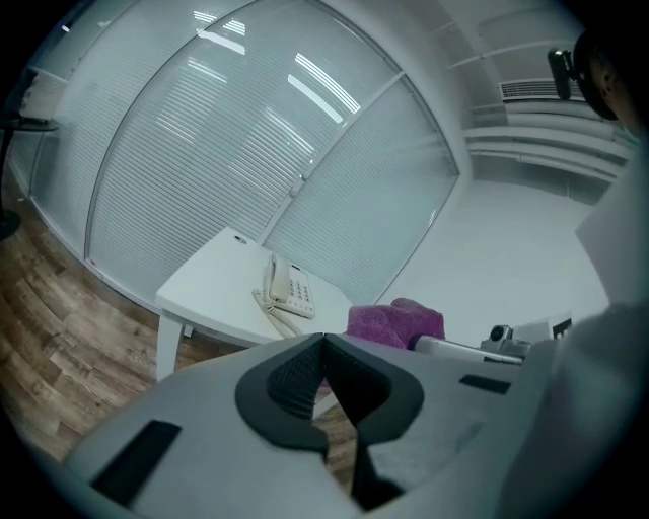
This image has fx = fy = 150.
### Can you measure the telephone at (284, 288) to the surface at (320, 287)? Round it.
About 46 cm, straight-line.

